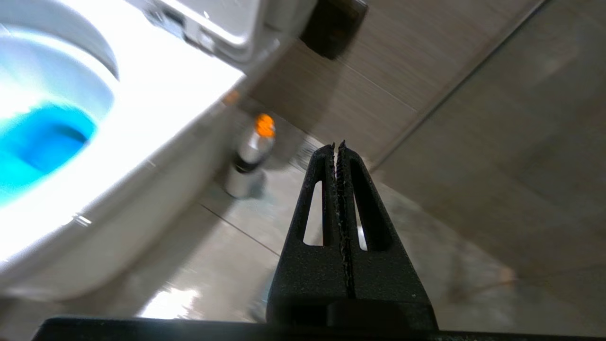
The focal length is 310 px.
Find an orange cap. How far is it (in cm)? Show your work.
Pixel: (266, 128)
Opposite edges: (265, 113), (265, 137)
Size in the image = 137 - 113 = 24 px
Real size ≈ 4.4 cm
Distance from the camera = focal length · real size / size in the image = 310 · 4.4 / 24 = 56.8 cm
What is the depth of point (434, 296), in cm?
79.6
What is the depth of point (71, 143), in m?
0.48
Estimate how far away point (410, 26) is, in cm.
57.9
